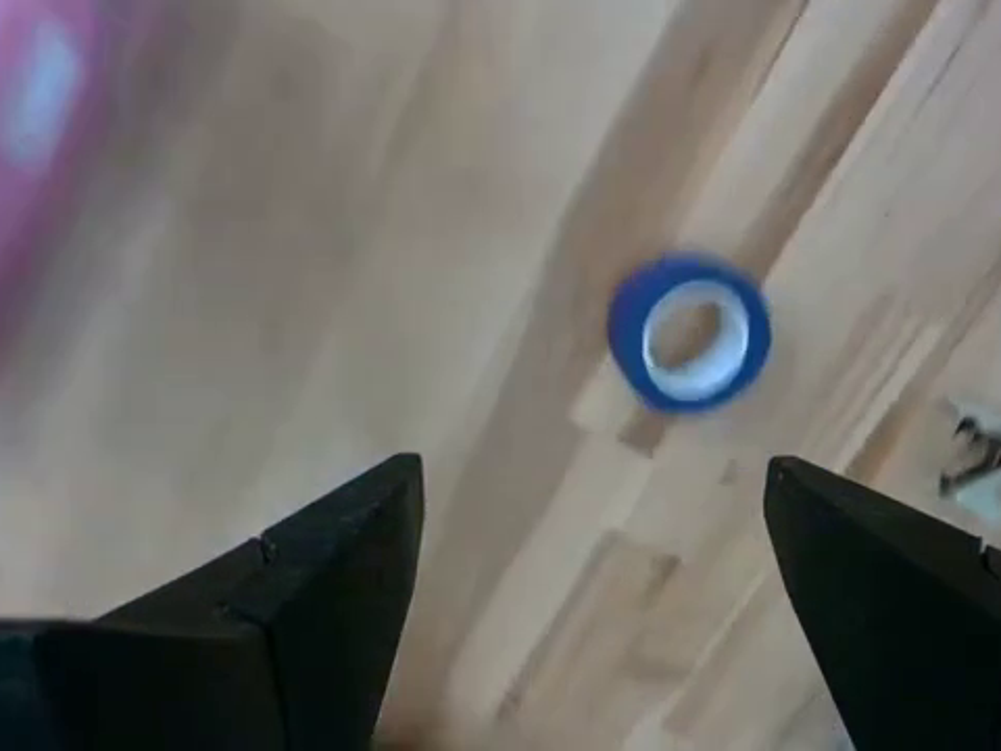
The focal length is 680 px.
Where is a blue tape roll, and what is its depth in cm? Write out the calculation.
Pixel: (687, 280)
Edge pixels: (655, 260), (725, 400)
Span in pixels = sqrt((725 - 655)^2 + (400 - 260)^2) = 157 px
Actual span ≈ 6.2 cm
Depth = focal length * actual span / span in pixels = 680 * 6.2 / 157 = 26.9 cm
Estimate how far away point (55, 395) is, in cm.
26.6
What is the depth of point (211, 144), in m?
0.24
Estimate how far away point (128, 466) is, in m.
0.28
